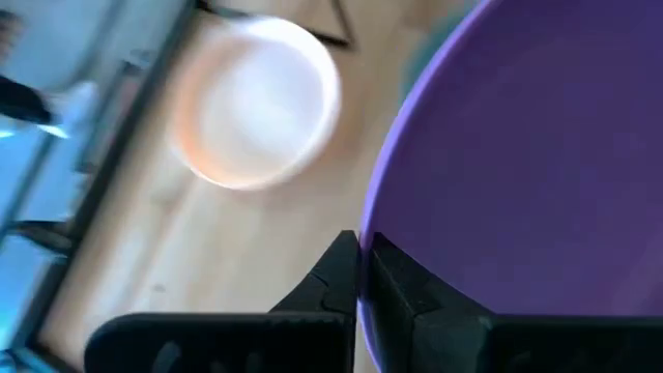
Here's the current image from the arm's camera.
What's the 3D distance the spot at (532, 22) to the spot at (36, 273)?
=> Best guess: 494mm.
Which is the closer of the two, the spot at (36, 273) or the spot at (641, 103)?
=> The closer one is the spot at (641, 103).
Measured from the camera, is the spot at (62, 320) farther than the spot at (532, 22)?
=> Yes.
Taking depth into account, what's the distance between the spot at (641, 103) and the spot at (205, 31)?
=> It's about 416mm.
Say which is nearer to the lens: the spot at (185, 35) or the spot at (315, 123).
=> The spot at (315, 123) is in front.
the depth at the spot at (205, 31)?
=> Its depth is about 400mm.
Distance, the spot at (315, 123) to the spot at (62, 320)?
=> 358mm
